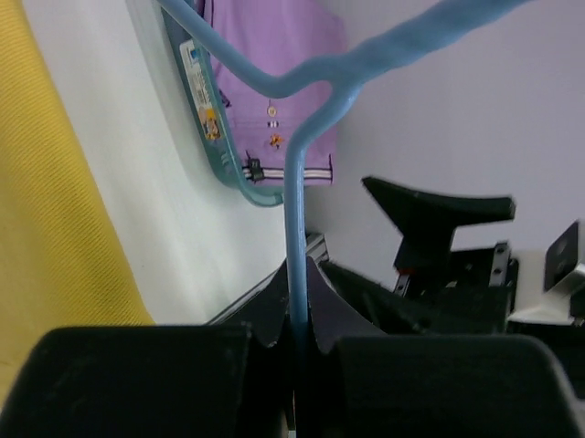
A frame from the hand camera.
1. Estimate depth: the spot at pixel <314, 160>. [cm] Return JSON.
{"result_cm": 59.4}
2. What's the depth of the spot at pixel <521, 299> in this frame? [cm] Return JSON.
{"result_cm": 24.5}
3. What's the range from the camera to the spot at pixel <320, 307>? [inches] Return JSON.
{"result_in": 3.6}
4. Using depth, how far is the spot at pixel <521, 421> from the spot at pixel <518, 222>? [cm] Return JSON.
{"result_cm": 61.8}
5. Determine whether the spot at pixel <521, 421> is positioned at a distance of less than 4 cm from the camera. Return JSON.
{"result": true}
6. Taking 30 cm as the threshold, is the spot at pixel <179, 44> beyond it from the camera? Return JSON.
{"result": true}
